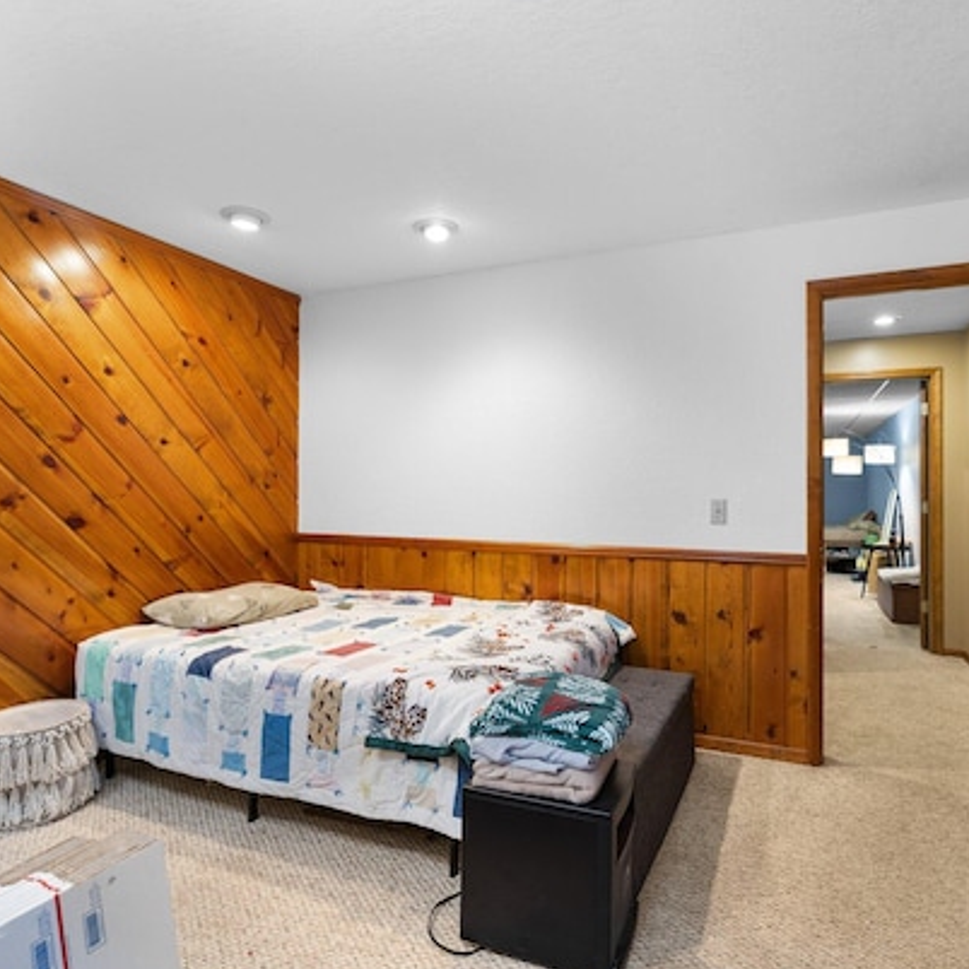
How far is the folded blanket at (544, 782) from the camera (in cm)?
177.1
